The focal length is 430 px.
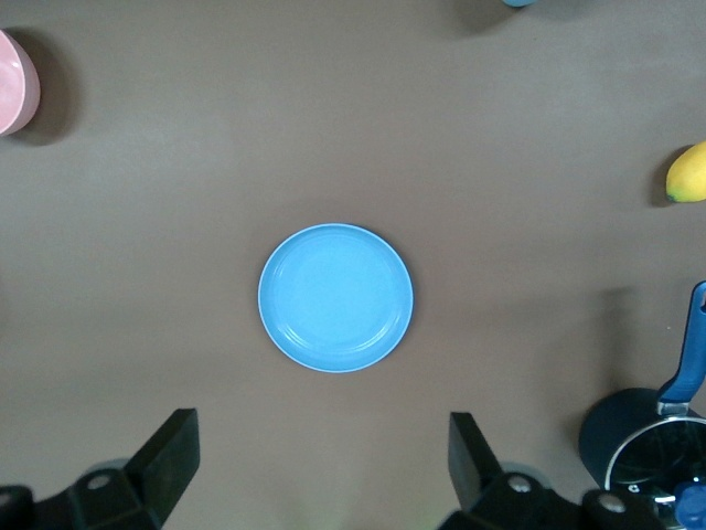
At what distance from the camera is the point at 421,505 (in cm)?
63.5

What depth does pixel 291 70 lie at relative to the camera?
51.3 centimetres

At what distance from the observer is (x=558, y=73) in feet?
1.66

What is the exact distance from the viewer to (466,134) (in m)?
0.52

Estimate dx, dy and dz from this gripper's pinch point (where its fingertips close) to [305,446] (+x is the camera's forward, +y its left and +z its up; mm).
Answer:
(456, 63, -202)

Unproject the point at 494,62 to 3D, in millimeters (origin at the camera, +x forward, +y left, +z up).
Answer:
(505, -165, 243)

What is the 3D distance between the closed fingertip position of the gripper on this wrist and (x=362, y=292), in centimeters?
39.9

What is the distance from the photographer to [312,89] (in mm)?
517

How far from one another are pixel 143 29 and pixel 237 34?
11.4 cm

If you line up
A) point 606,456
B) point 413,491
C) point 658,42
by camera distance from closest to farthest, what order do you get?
1. point 658,42
2. point 606,456
3. point 413,491

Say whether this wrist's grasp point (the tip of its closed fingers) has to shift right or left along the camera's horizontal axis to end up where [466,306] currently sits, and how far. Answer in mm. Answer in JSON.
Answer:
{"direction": "right", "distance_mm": 158}

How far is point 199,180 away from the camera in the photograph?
54.4cm

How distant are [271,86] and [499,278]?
0.38m

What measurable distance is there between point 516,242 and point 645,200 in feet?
0.55

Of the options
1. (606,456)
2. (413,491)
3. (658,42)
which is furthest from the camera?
(413,491)

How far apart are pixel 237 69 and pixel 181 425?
48.5cm

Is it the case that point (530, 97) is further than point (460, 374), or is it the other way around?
point (460, 374)

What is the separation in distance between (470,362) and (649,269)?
0.856 ft

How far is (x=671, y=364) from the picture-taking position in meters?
0.58

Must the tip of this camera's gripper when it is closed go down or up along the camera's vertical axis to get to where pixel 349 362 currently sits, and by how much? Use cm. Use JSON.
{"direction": "down", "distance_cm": 6.9}

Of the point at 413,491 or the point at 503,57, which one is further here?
the point at 413,491

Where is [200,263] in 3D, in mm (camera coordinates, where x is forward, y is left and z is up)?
(567, 207, 5)

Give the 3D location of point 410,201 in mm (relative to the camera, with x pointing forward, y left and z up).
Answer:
(542, -70, 83)

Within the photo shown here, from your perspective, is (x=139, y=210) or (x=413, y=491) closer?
(x=139, y=210)

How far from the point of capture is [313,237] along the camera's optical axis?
21.48 inches

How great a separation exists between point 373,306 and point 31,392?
51.4 cm

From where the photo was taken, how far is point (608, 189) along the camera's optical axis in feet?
1.74
